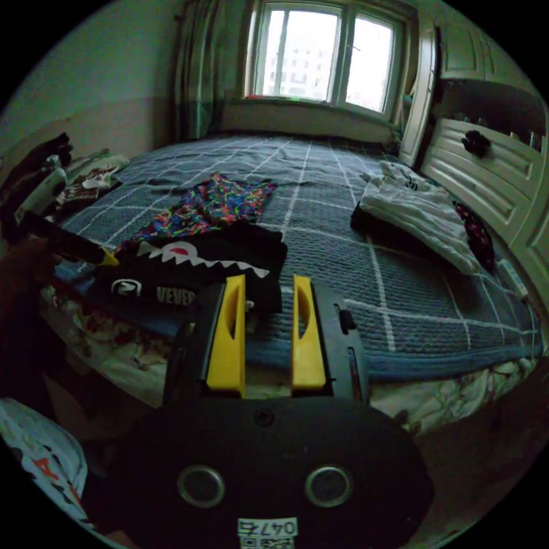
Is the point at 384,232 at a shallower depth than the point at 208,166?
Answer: yes
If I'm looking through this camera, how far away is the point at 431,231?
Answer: 28.4 cm
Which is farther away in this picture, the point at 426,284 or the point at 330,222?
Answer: the point at 330,222
